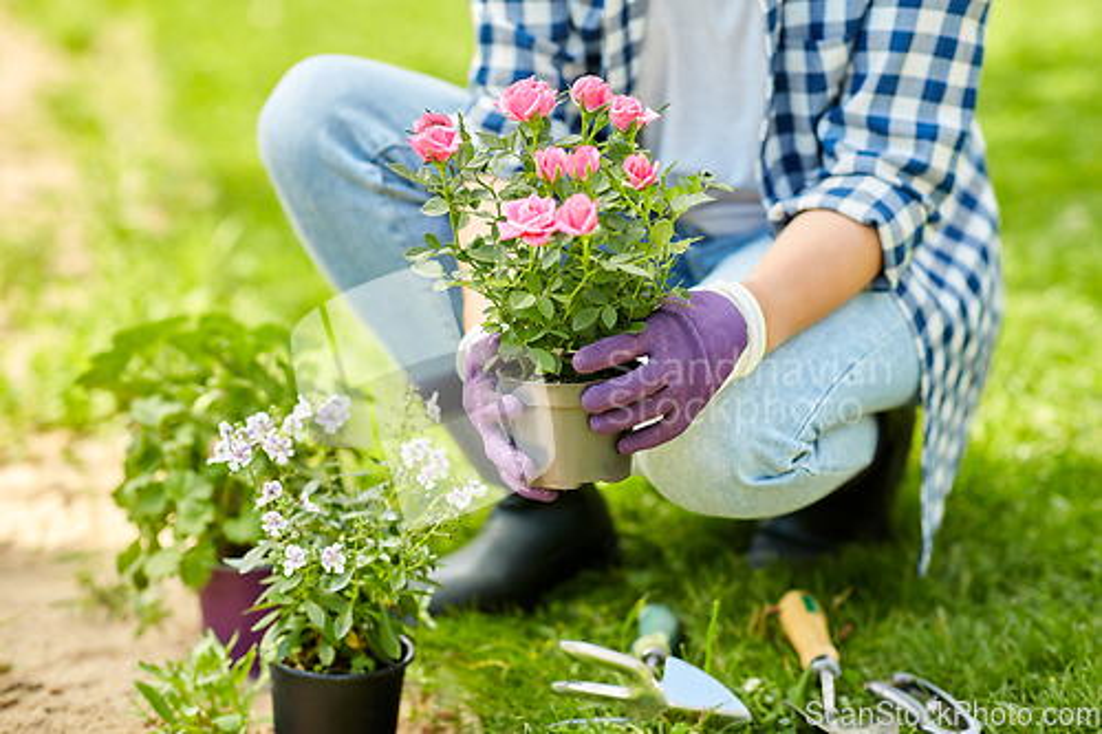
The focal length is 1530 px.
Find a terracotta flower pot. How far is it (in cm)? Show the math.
Location: (563, 437)
Endpoints: (503, 375), (607, 481)
Size in pixels = √((607 - 503)² + (481 - 375)²) = 148 px
Actual size ≈ 11.7 cm
Distance = focal length × actual size / size in pixels = 1530 × 11.7 / 148 = 121.0 cm
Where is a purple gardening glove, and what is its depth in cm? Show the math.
Location: (666, 369)
Endpoints: (593, 430), (737, 307)
Size in pixels = √((737 - 593)² + (430 - 307)²) = 189 px
Actual size ≈ 15.2 cm
Distance = focal length × actual size / size in pixels = 1530 × 15.2 / 189 = 123.0 cm
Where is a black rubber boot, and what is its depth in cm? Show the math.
Location: (527, 552)
Endpoints: (428, 609), (609, 514)
Size in pixels = √((609 - 428)² + (609 - 514)²) = 204 px
Actual size ≈ 21.5 cm
Distance = focal length × actual size / size in pixels = 1530 × 21.5 / 204 = 161.2 cm
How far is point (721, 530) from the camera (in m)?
1.747
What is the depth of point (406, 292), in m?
1.471
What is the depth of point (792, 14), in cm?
146.1
